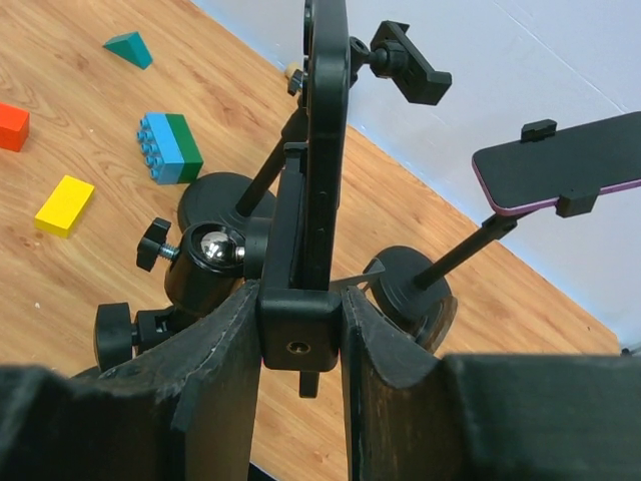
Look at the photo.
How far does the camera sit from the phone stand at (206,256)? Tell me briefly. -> Estimated at 14.9 centimetres.
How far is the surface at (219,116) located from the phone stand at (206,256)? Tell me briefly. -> 39.6 centimetres or so.
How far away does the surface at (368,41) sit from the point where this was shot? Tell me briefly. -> That's 57.5 centimetres.
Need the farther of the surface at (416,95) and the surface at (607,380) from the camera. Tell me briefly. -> The surface at (416,95) lies farther out.
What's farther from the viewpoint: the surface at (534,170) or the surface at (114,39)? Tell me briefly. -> The surface at (114,39) is farther.
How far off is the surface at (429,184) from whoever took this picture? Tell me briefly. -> 66.4 centimetres, roughly.
